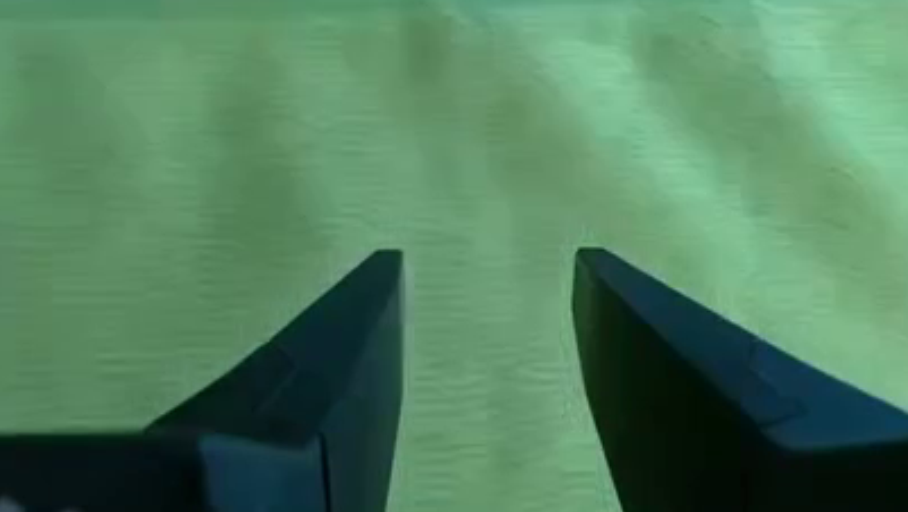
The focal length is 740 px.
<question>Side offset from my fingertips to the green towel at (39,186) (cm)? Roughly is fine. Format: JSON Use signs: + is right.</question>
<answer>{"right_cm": -8}</answer>
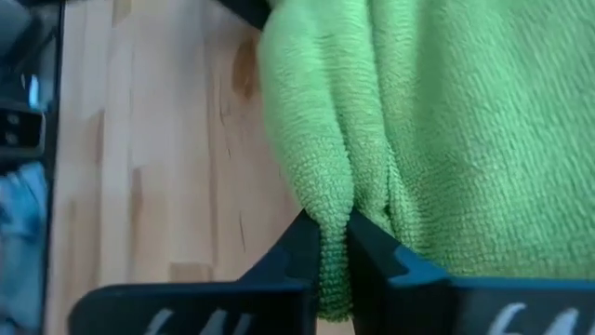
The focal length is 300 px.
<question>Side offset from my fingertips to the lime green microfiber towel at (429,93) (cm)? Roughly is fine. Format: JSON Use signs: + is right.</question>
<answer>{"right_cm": 4}</answer>
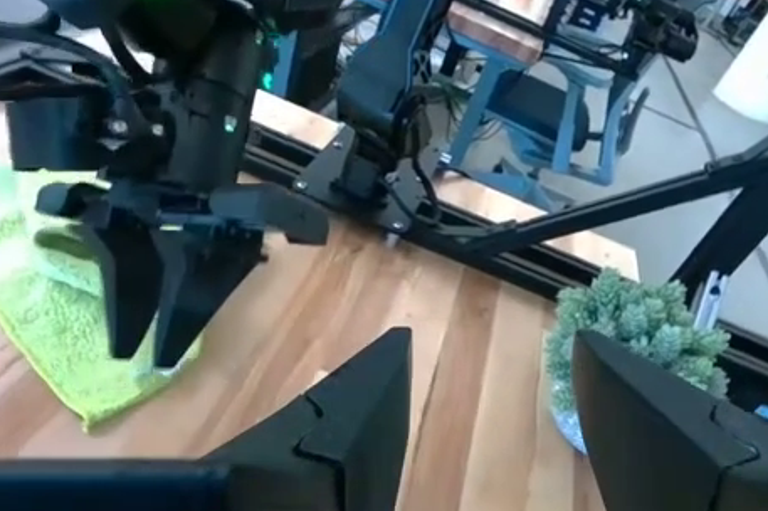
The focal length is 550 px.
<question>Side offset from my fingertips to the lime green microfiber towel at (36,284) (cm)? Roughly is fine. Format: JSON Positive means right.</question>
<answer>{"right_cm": -31}</answer>
